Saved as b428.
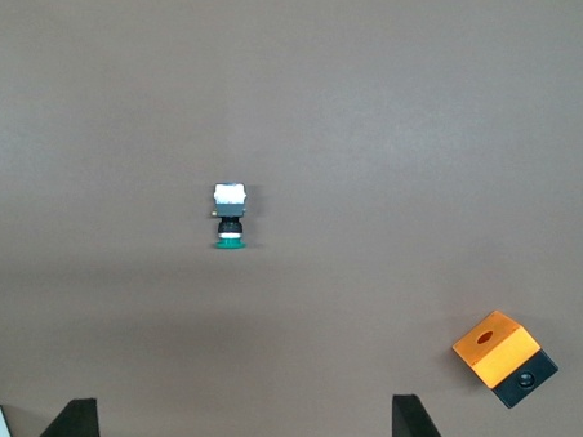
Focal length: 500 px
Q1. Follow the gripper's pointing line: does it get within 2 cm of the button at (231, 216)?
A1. No

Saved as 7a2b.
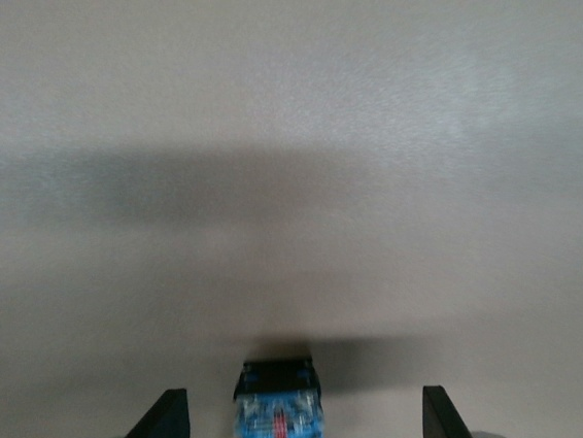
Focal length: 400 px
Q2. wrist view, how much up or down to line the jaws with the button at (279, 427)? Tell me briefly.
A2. About 0.5 cm down.

